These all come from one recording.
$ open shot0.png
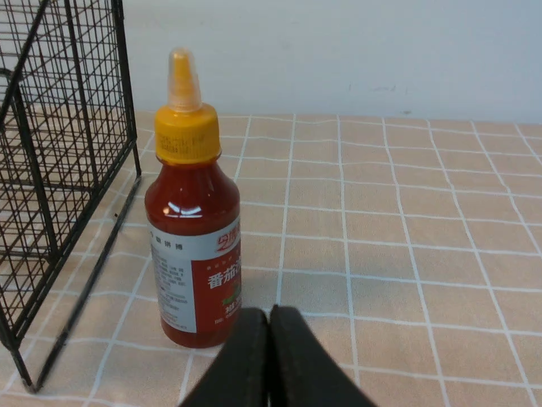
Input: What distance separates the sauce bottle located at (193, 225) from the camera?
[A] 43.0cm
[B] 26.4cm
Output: B
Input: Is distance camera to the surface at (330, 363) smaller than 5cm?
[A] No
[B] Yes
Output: A
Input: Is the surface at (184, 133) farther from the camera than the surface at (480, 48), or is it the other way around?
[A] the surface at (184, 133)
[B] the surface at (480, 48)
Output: B
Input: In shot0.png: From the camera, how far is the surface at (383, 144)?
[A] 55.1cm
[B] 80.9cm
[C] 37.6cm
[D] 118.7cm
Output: A
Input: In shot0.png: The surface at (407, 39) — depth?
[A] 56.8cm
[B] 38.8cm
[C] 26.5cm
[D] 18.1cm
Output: A
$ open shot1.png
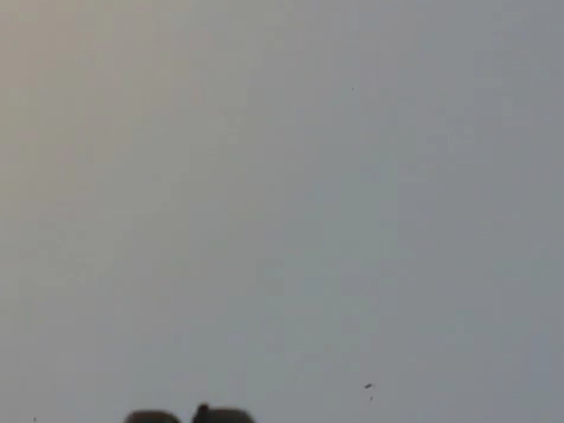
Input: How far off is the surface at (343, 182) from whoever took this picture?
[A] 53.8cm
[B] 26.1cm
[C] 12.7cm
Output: B
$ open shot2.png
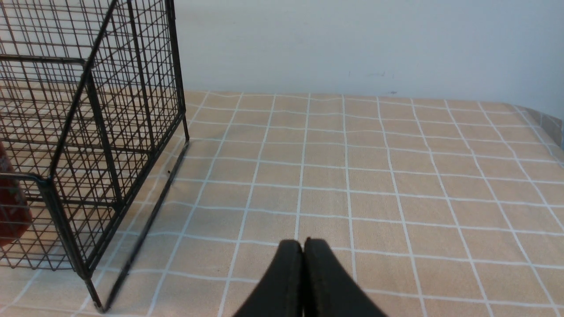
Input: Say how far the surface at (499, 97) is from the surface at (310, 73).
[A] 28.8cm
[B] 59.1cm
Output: A
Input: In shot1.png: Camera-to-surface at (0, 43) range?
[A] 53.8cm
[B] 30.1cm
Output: B
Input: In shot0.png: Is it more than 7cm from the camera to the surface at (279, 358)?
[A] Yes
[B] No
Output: A
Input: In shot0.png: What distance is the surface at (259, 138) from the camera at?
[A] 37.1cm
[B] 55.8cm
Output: B
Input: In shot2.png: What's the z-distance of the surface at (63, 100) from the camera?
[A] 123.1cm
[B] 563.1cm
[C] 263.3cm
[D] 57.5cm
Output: D
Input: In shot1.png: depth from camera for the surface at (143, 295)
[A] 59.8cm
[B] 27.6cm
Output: B
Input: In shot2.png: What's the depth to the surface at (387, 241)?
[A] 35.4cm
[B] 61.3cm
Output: A
